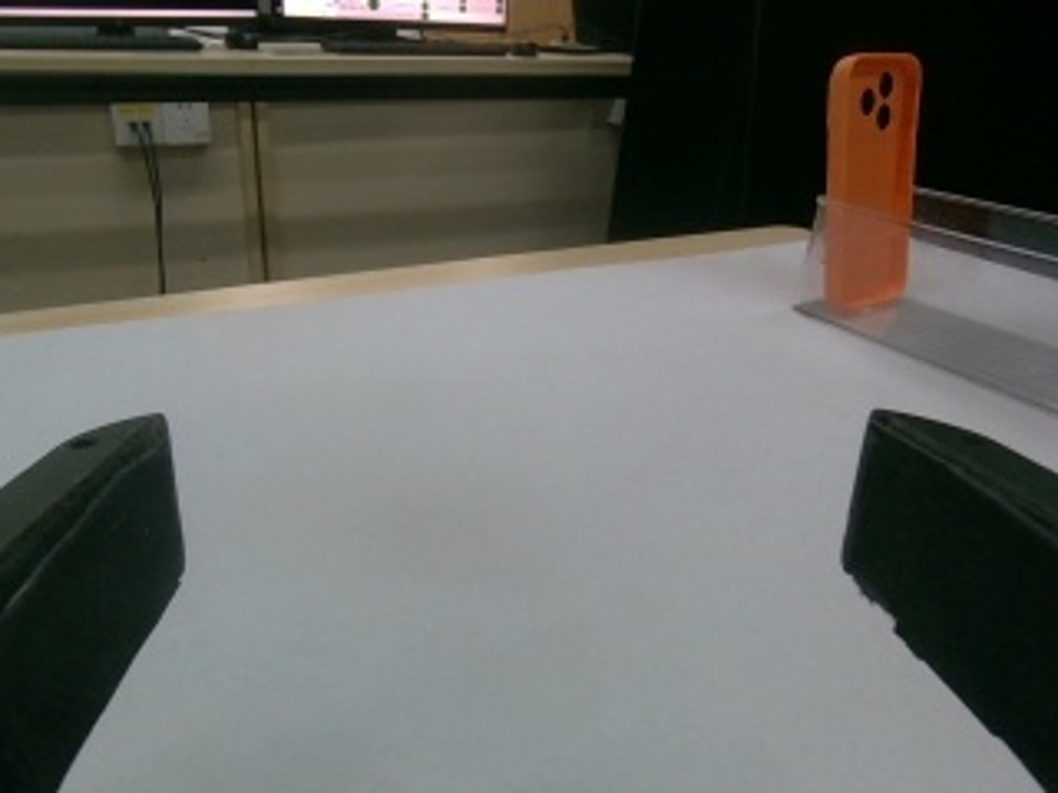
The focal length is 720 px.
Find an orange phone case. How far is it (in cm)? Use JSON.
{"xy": [874, 80], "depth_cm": 43.8}
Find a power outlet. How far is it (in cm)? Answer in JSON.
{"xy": [180, 120], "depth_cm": 134.1}
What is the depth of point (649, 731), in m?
0.19
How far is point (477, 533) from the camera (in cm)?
25.8
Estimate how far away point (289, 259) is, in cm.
160.3
